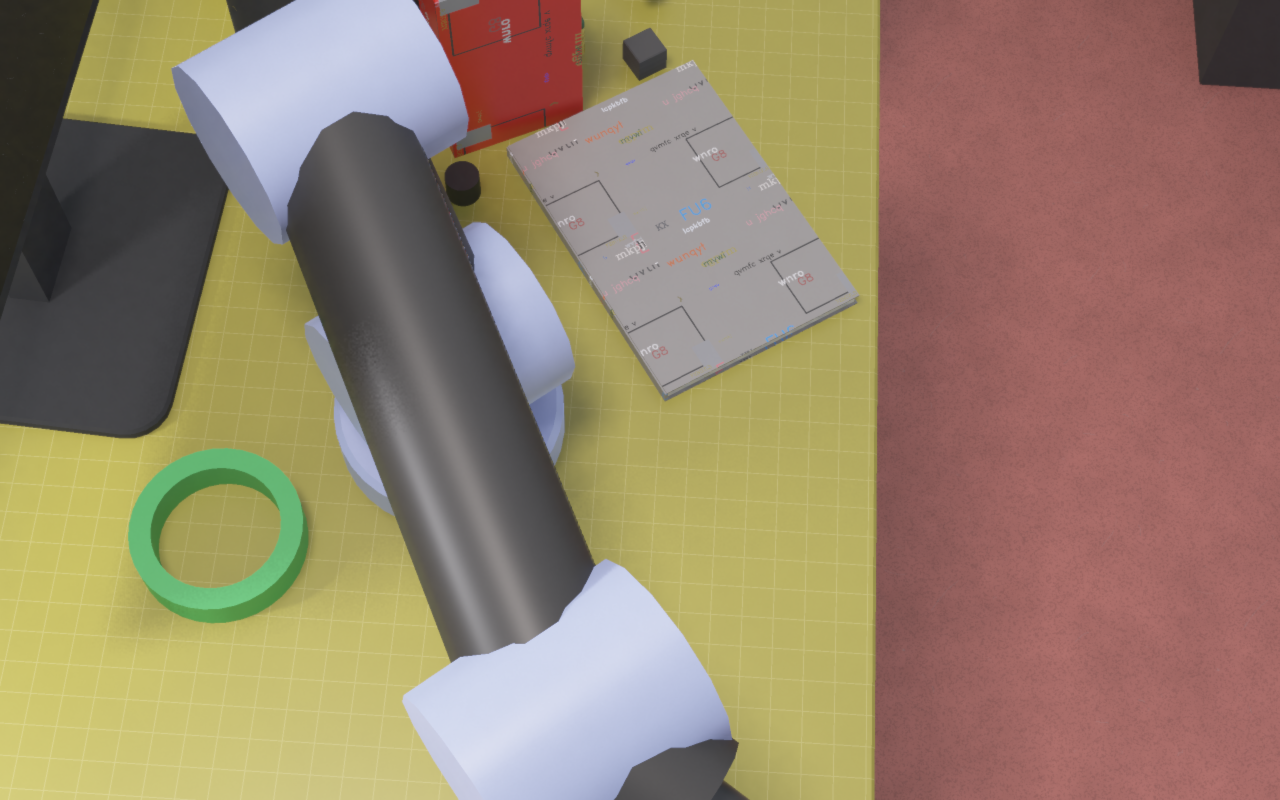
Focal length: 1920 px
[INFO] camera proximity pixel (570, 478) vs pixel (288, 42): pixel (288, 42)
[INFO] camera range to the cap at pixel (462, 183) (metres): 1.24
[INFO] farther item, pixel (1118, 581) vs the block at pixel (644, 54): pixel (1118, 581)
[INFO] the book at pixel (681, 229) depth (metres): 1.24
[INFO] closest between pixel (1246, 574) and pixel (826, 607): pixel (826, 607)
